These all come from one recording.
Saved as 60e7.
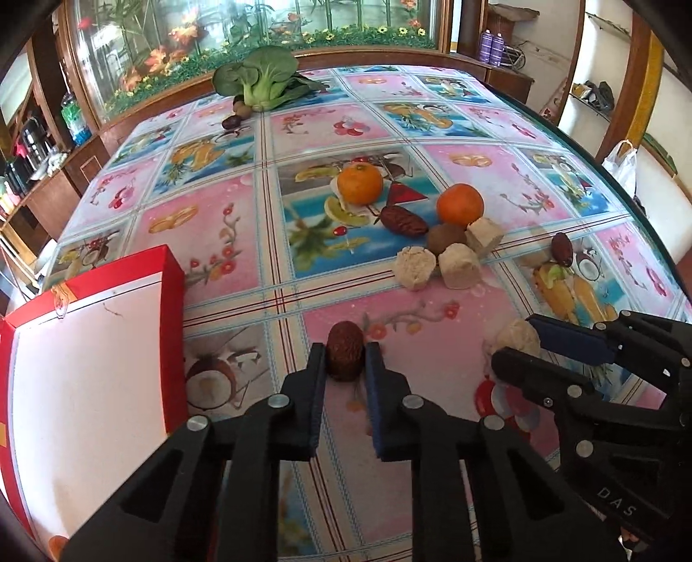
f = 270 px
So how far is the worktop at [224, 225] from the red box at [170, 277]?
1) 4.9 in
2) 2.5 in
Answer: 2) 2.5 in
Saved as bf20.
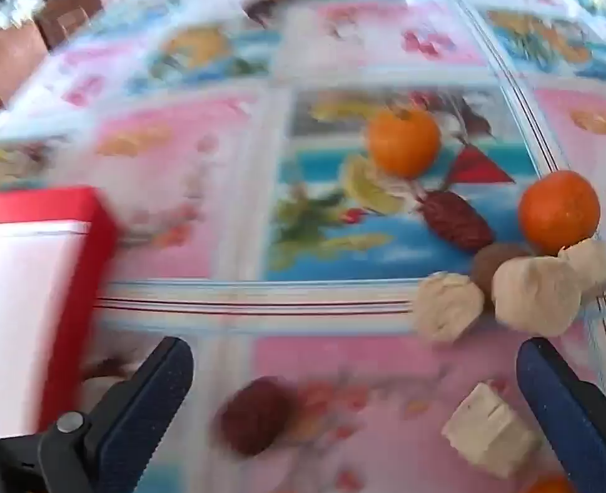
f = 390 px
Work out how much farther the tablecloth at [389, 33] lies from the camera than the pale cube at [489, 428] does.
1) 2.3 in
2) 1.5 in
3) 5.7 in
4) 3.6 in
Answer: 3) 5.7 in
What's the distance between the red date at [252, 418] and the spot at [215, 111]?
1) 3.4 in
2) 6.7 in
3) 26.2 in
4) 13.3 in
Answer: 2) 6.7 in
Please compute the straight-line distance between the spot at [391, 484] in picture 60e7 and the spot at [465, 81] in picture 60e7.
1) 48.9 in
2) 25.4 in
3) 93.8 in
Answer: 2) 25.4 in
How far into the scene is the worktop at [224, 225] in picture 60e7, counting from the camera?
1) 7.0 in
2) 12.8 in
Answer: 1) 7.0 in
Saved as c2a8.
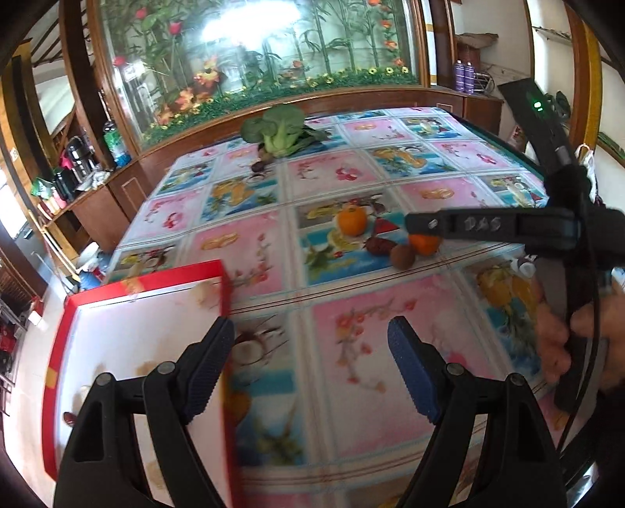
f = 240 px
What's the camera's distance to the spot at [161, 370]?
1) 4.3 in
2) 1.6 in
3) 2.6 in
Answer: 3) 2.6 in
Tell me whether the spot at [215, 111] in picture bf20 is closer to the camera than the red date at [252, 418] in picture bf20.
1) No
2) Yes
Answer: 1) No
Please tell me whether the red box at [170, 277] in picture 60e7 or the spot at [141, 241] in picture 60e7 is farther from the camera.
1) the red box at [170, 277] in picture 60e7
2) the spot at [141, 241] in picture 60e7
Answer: 2) the spot at [141, 241] in picture 60e7
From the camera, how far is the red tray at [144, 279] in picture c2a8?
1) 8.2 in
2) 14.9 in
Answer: 1) 8.2 in
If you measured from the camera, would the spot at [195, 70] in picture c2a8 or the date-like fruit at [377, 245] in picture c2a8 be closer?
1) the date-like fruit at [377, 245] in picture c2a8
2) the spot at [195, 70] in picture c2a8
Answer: 1) the date-like fruit at [377, 245] in picture c2a8
